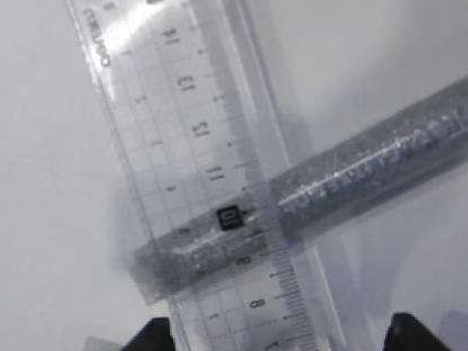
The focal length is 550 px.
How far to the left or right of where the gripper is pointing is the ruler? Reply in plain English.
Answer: Centering the tool tip on the ruler calls for a sideways translation of 24 mm left.
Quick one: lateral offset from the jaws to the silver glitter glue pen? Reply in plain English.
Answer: I need to move sideways to line up with the silver glitter glue pen, and the move is 32 mm right.
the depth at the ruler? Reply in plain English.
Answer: The ruler lies at roughly 125 mm from the camera.
